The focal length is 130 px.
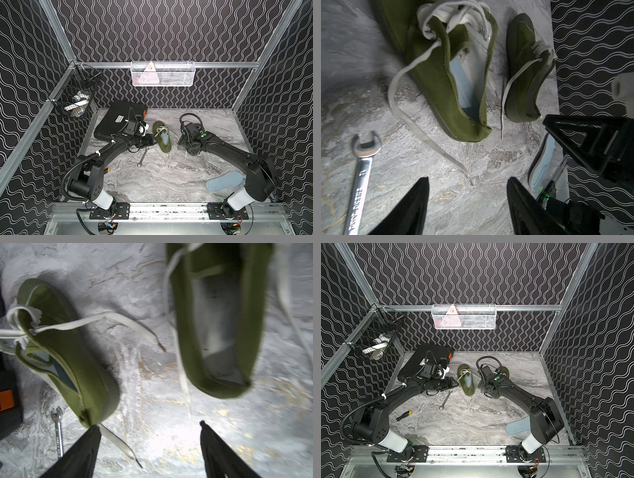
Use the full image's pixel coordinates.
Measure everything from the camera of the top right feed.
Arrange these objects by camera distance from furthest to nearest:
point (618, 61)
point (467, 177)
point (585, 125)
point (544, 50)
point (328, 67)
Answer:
point (618, 61) → point (544, 50) → point (467, 177) → point (585, 125) → point (328, 67)

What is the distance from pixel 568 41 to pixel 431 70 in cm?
68.9

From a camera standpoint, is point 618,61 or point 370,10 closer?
point 370,10

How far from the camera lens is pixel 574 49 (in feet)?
1.93

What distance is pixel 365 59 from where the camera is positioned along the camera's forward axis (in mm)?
143

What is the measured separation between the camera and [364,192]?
0.14m

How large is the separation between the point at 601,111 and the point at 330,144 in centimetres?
80.3

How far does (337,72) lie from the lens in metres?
0.13

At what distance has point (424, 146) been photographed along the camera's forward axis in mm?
196

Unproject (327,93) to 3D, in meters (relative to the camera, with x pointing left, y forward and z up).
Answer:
(0.154, 0.123, 0.023)

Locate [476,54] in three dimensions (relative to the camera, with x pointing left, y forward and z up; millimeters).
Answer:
(2, 179, 81)

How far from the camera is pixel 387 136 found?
0.531 feet

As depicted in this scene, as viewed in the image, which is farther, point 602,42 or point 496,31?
point 602,42

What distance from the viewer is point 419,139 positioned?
7.34 inches

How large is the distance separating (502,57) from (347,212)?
0.37 meters

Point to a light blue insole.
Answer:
(462, 87)

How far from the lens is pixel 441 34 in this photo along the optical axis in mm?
130

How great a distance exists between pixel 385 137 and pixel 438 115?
71mm
